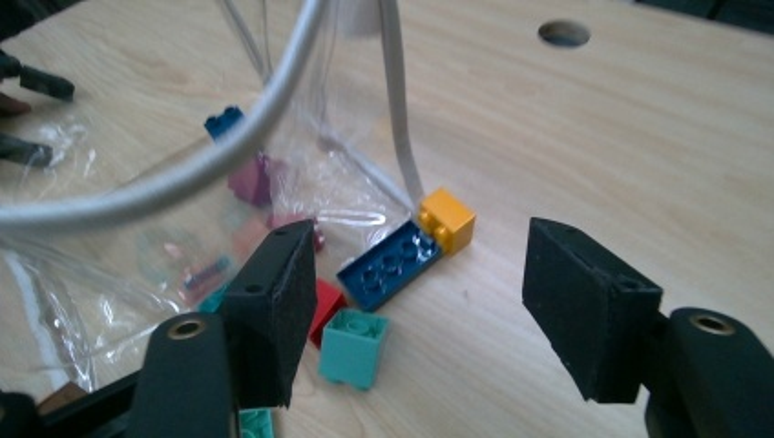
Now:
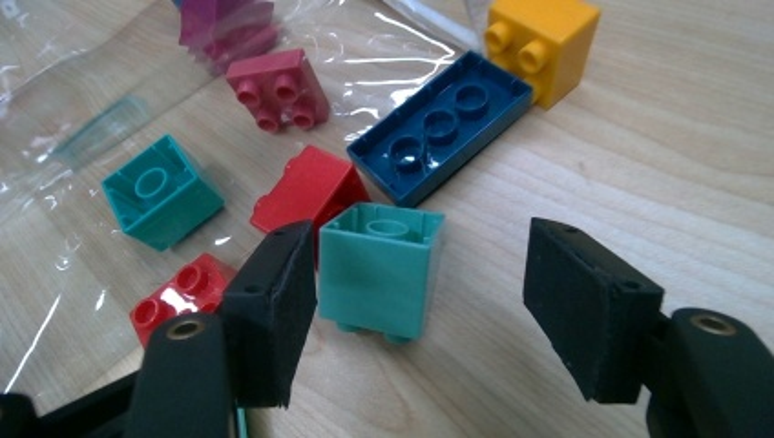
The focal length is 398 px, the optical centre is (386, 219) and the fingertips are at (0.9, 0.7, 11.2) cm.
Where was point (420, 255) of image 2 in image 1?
[374, 345]
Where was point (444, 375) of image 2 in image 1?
[384, 409]
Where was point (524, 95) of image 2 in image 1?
[437, 252]
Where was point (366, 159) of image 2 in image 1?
[347, 281]
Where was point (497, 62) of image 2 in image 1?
[423, 230]
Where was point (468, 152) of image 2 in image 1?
[406, 280]
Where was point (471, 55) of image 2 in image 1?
[410, 223]
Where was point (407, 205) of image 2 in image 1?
[369, 311]
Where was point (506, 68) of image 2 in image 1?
[428, 233]
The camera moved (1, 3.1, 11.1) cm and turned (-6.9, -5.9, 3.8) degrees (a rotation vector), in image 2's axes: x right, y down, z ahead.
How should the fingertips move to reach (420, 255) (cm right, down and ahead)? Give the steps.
Same point in image 1: (374, 345)
Lens distortion: small
Without the rotation = (374, 345) rotated by (6.9, 5.9, -3.8) degrees = (421, 293)
Parallax in y = 293 - 255 = 38 px
Pixels from centre = 293 - 219 = 74 px
Depth = (focal length × move down - pixels from centre × move ahead) / parallax = (398 × 3.1 - 74 × 11.1) / 38 = (1233.8 - 821.4) / 38 = 412.4 / 38 = 10.9 cm
Right of the camera = (x - centre x) × depth / focal length = (420 - 386) × 10.9 / 398 = 0.9 cm
Down from the camera = (y - centre y) × depth / focal length = (255 - 219) × 10.9 / 398 = 1.0 cm
Offset = (right, down, depth) - fingertips = (0.9, 1.0, 10.9) - (0.9, 0.7, 11.2) = (0.0, 0.3, -0.3) cm
Is that point where the fingertips would close? yes
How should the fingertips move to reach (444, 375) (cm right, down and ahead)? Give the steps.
Same point in image 1: (384, 409)
Lens distortion: small
Without the rotation = (384, 409) rotated by (6.9, 5.9, -3.8) degrees = (435, 352)
Parallax in y = 352 - 375 = -23 px
Pixels from centre = 352 - 219 = 133 px
Depth = (focal length × move down - pixels from centre × move ahead) / parallax = (398 × 3.1 - 133 × 11.1) / (-23) = (1233.8 - 1476.3) / (-23) = -242.5 / (-23) = 10.5 cm
Right of the camera = (x - centre x) × depth / focal length = (444 - 386) × 10.5 / 398 = 1.5 cm
Down from the camera = (y - centre y) × depth / focal length = (375 - 219) × 10.5 / 398 = 4.1 cm
Offset = (right, down, depth) - fingertips = (1.5, 4.1, 10.5) - (0.9, 0.7, 11.2) = (0.6, 3.4, -0.7) cm
Is that point where the fingertips would close? no
